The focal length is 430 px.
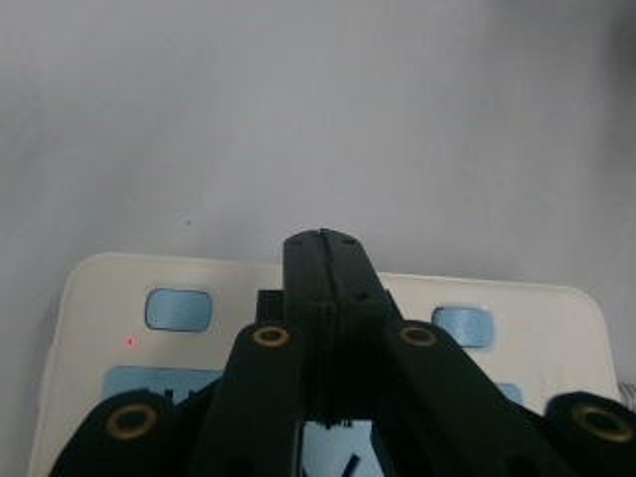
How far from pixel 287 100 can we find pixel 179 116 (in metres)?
0.045

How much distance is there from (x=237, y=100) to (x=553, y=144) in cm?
14.1

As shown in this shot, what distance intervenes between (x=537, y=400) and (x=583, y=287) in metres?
0.071

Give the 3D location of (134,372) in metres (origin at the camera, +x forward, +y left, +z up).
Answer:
(0.112, 0.050, -0.036)

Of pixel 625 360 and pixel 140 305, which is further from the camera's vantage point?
pixel 625 360

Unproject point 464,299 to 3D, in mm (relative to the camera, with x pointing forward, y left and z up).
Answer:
(138, -45, -19)

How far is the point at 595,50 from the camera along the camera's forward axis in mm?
225

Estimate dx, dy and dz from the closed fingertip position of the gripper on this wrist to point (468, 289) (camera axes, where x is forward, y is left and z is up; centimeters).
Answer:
(2.6, -4.7, -0.8)

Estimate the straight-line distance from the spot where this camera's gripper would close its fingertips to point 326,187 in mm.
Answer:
65

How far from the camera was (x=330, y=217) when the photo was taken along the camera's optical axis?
0.556 ft

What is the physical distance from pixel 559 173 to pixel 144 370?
18.6 cm

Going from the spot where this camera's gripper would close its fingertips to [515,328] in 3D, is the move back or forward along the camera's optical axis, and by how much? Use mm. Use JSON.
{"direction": "forward", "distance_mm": 24}

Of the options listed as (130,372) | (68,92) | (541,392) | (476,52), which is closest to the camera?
(130,372)

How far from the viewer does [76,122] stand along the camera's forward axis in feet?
0.524

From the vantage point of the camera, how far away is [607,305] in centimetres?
18.3

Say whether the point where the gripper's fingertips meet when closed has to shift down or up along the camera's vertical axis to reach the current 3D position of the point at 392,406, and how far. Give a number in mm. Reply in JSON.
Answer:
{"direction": "down", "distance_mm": 19}

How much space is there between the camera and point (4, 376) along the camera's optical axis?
129 mm

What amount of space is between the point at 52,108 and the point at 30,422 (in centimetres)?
11.5

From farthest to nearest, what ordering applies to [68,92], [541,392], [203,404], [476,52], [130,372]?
[476,52] → [68,92] → [541,392] → [130,372] → [203,404]

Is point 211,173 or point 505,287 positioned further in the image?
point 211,173

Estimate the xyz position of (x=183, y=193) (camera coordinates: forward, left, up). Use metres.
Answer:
(0.160, 0.051, 0.017)

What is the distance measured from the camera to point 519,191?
7.51 inches

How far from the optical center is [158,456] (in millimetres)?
49

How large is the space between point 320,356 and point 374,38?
0.168 m

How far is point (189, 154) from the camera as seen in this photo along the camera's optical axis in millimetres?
165

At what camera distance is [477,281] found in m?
0.141
